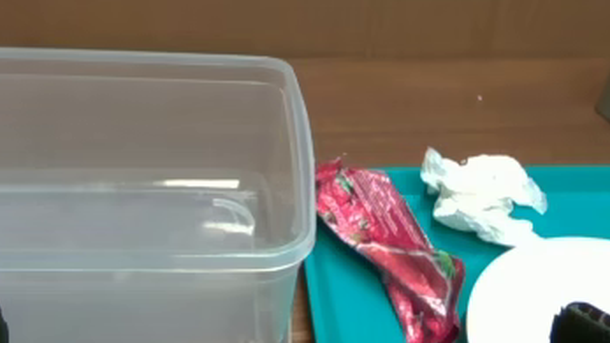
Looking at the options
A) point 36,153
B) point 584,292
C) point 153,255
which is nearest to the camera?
point 153,255

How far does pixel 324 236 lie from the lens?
0.368 m

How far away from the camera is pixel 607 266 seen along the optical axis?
35.3 cm

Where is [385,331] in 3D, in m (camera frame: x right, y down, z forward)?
(0.043, 0.085, 0.316)

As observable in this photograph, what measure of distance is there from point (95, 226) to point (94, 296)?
15.3cm

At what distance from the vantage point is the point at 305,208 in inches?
9.21

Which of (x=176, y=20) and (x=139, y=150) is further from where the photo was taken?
(x=176, y=20)

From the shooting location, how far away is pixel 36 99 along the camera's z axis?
35.0cm

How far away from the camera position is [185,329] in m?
0.251

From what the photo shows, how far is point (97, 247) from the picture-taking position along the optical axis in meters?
0.350

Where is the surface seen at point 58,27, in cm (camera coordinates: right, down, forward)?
(-25.5, -14.9, 56.8)

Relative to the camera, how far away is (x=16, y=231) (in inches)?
13.93

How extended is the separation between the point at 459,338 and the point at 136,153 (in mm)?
229

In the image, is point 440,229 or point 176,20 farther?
point 176,20

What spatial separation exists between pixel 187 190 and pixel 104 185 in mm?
57

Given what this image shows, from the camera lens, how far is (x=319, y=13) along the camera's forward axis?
1.964 ft

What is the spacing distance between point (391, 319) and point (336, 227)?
0.063 meters

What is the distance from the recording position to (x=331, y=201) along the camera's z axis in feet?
1.219

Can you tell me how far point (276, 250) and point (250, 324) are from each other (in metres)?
0.049

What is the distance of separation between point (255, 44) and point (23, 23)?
0.240 m

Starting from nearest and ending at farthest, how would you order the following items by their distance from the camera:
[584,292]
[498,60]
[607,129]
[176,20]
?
[584,292] < [607,129] < [176,20] < [498,60]

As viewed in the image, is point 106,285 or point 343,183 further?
point 343,183

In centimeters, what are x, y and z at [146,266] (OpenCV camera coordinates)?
(-5.7, 3.4, 20.5)
